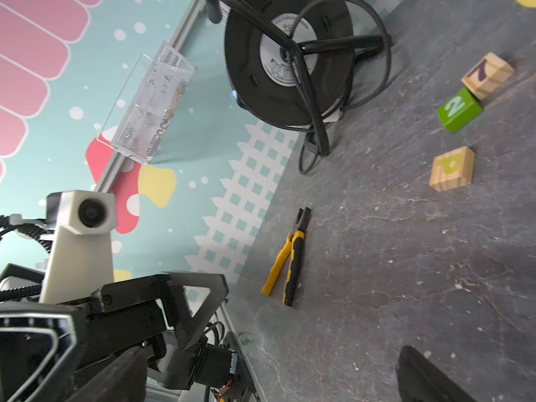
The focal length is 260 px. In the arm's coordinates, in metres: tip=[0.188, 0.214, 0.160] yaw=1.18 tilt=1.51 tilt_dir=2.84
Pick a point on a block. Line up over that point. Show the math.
Block: pixel (452, 169)
Spot straight below the gripper: below the picture
Gap right in the picture ≈ 0.089 m
Gap up in the picture ≈ 0.165 m
Picture right, in the arm's axes = (cos(yaw), sin(yaw)) = (cos(1.18), sin(1.18)) = (0.381, 0.925)
Picture up, in the arm's axes = (-sin(yaw), cos(yaw)) = (-0.925, 0.381)
Move = gap right · picture right + gap up · picture up = 0.089 · (0.381, 0.925) + 0.165 · (-0.925, 0.381) = (-0.119, 0.145) m
New position = tip + move = (0.188, 0.214) + (-0.119, 0.145) = (0.069, 0.359) m
Length of the move = √((-0.119)² + 0.145²) = 0.188 m
Lined up before moving (within 0.02 m)? 0.188 ≥ 0.02, so no
